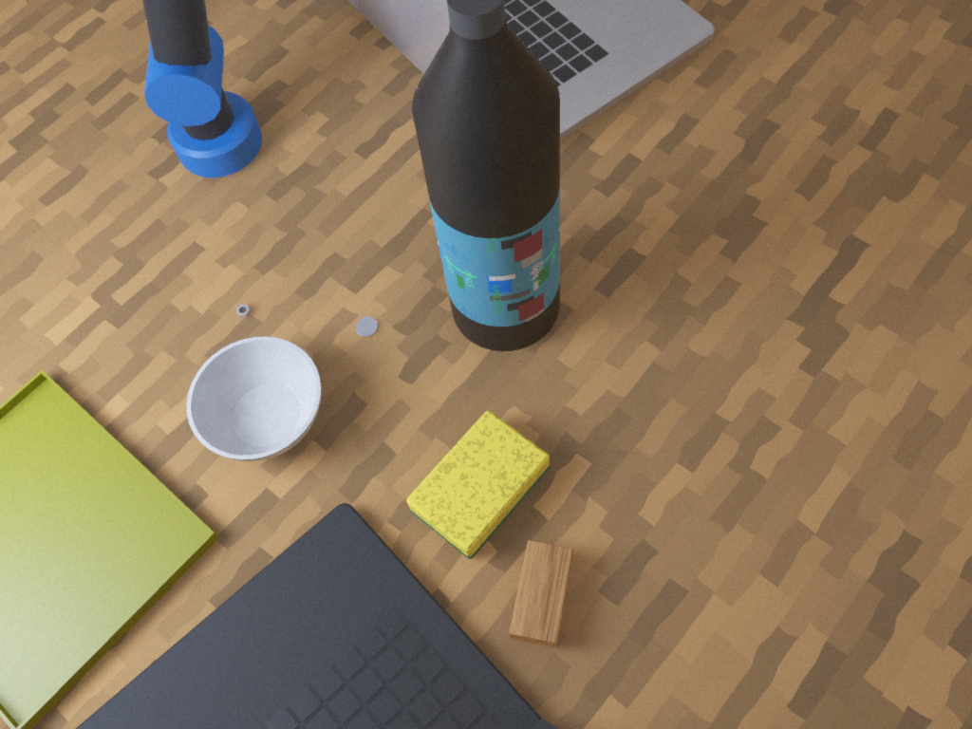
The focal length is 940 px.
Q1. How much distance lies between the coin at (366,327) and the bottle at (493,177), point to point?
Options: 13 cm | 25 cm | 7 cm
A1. 25 cm

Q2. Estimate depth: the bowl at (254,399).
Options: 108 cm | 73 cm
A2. 73 cm

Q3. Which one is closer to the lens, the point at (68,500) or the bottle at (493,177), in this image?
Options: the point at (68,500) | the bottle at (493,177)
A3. the bottle at (493,177)

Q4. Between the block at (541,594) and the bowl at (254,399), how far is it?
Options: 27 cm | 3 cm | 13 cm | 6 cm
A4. 27 cm

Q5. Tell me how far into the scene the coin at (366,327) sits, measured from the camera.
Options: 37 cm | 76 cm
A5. 76 cm

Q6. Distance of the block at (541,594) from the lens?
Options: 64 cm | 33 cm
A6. 64 cm

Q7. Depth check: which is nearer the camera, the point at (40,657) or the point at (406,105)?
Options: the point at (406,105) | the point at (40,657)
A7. the point at (40,657)

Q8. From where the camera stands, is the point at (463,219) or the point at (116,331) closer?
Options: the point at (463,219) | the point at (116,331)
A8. the point at (463,219)

